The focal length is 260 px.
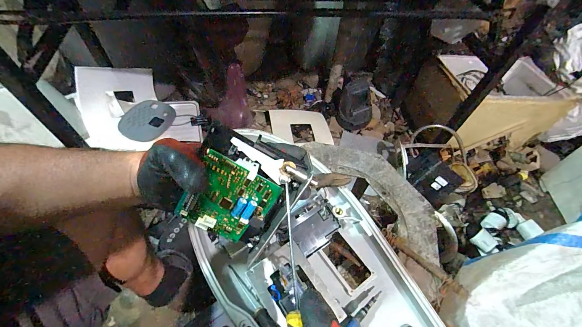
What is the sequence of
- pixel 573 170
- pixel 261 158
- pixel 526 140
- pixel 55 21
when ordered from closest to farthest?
pixel 261 158 < pixel 55 21 < pixel 573 170 < pixel 526 140

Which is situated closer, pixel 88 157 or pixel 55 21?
pixel 88 157

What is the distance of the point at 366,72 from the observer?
1.27 m

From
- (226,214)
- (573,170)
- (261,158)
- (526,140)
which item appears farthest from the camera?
(526,140)

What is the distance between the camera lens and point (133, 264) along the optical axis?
0.47 metres

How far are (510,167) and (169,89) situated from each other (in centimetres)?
139.3

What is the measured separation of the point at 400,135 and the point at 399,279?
0.81 m

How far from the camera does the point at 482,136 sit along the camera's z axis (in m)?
1.00

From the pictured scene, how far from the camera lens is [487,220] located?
2.882 ft

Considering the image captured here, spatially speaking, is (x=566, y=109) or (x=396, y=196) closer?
(x=396, y=196)

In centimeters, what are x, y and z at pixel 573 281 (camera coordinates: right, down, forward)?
(49.6, 20.8, 44.7)

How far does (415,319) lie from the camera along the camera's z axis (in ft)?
1.31

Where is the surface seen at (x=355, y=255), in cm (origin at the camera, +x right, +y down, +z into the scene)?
(11.9, 16.9, 46.9)

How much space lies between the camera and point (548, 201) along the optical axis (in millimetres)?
947

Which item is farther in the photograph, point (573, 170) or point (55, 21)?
point (573, 170)

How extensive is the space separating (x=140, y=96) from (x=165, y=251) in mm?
613

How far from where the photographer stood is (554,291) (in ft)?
1.47

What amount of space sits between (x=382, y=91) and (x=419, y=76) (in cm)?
17.9

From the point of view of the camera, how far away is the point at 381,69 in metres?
1.23

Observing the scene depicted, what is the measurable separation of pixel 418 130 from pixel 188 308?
0.92 m

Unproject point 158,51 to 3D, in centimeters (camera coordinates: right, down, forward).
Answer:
(-44.1, -37.5, 85.1)

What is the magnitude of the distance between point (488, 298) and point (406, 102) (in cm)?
89.6

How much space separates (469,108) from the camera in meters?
0.83
